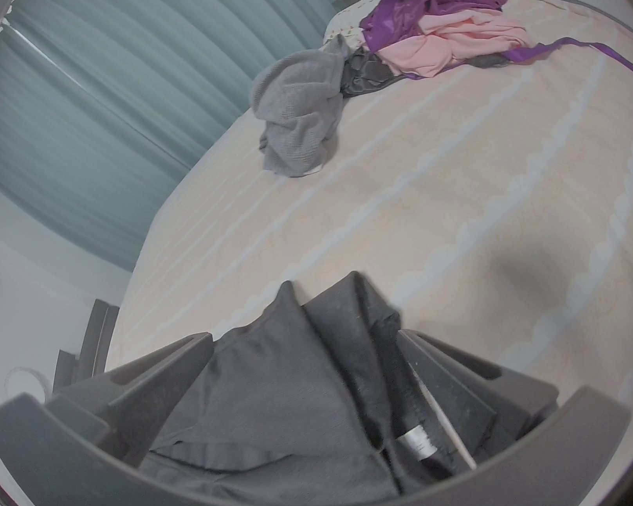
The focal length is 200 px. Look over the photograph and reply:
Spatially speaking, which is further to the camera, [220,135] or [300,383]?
[220,135]

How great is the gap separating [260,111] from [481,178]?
0.989ft

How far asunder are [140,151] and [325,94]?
162.0cm

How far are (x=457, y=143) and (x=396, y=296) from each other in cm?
14.9

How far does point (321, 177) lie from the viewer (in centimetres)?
23.7

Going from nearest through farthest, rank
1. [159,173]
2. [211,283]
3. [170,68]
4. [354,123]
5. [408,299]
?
[408,299]
[354,123]
[211,283]
[170,68]
[159,173]

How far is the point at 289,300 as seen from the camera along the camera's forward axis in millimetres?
164

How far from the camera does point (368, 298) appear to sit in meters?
0.142

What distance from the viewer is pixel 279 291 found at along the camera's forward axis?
0.604ft

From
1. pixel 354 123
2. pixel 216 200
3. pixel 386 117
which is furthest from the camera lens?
pixel 216 200

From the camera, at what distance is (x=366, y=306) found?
14.0 cm

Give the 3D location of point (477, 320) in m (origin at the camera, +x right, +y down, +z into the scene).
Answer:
(0.095, 0.041, 0.100)

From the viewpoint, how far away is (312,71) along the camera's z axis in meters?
0.241

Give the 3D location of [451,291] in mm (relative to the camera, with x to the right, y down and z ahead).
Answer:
(86, 26, 116)

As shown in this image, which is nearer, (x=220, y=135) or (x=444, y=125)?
(x=444, y=125)

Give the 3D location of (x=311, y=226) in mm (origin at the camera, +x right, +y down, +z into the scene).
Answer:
(-6, -28, 211)

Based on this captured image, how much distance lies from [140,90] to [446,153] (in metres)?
1.687

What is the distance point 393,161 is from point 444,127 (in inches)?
2.65

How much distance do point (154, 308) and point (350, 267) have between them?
20.03 inches

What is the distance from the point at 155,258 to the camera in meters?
0.608

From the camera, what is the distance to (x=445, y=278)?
0.398 feet

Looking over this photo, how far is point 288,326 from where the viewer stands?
0.158 m

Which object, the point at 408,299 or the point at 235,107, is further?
the point at 235,107
